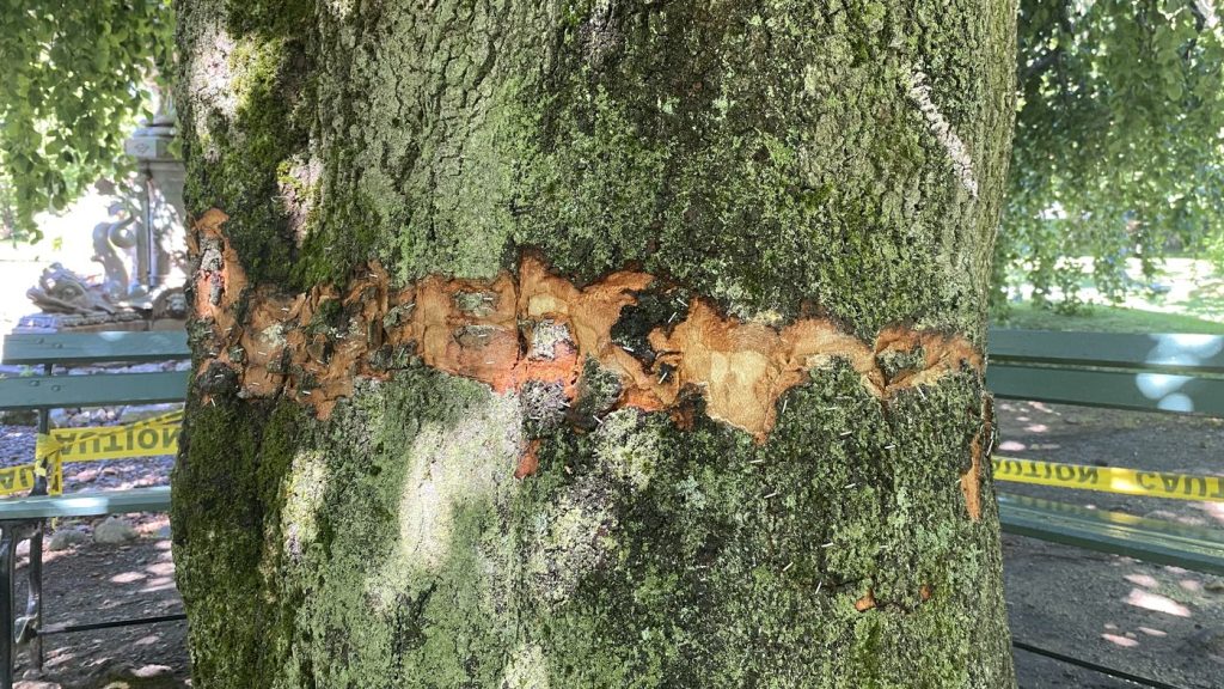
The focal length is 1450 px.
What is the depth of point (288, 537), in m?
2.31
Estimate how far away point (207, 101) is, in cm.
242.4
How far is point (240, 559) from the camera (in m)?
2.40
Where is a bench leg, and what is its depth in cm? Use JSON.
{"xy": [36, 596], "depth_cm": 359.7}
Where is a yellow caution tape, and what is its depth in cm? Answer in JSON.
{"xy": [112, 440], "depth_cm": 429.5}
